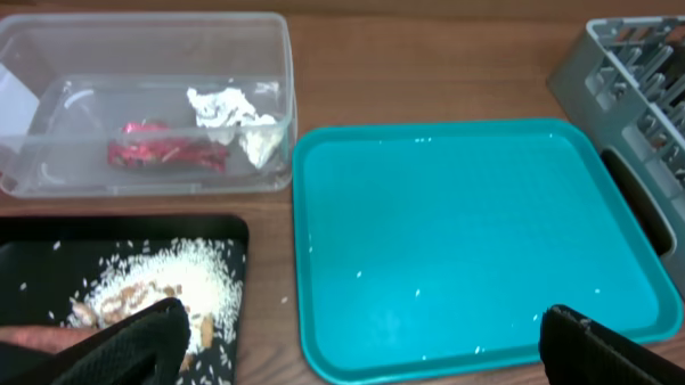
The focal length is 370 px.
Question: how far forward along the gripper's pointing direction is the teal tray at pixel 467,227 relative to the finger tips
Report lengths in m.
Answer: 0.30

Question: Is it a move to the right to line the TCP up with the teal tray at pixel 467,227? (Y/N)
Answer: Y.

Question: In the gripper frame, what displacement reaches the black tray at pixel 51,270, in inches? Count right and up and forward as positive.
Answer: [-12, -6, 9]

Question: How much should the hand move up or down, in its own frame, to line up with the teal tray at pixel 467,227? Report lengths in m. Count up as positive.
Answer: -0.16

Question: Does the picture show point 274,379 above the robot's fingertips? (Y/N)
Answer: N.

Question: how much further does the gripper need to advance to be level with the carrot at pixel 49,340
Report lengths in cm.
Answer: 15

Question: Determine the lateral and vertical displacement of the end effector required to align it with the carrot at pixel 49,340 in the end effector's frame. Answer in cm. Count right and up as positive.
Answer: [-27, -18]

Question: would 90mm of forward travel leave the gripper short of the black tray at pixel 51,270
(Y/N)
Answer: Y.

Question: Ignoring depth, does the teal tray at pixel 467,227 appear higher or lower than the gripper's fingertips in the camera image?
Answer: Higher.

